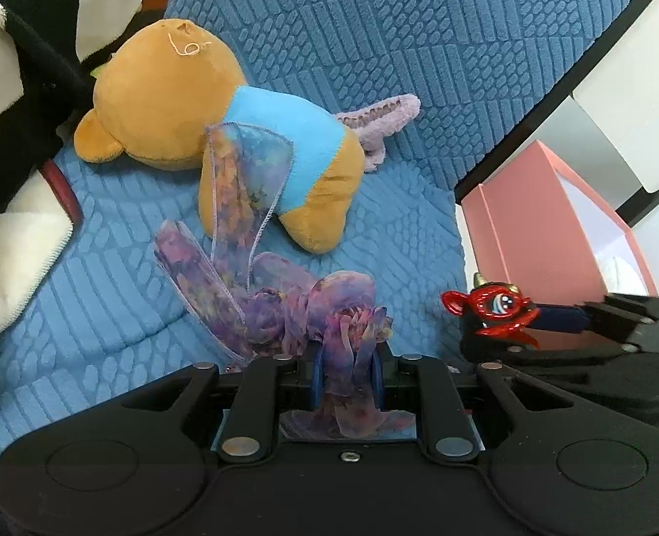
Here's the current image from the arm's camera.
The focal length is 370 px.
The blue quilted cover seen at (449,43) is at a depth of 275 mm.
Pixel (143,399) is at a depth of 76 mm.
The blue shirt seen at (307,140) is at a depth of 212 mm.
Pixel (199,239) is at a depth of 224 mm.
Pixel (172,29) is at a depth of 180 mm.
